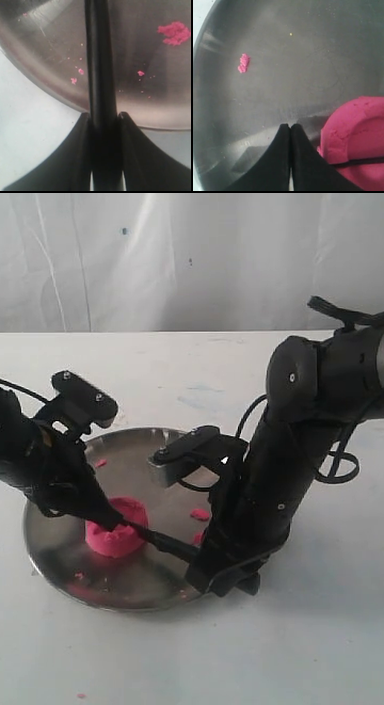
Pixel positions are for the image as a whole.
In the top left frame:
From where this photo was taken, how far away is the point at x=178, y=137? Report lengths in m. Around 0.14m
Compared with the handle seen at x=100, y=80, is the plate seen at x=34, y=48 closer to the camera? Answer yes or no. No
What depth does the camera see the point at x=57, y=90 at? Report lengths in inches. Around 5in
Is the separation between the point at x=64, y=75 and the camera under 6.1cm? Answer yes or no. No
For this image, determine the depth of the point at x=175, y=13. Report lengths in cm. Around 11cm
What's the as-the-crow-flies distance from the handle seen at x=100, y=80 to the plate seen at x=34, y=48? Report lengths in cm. Around 6cm
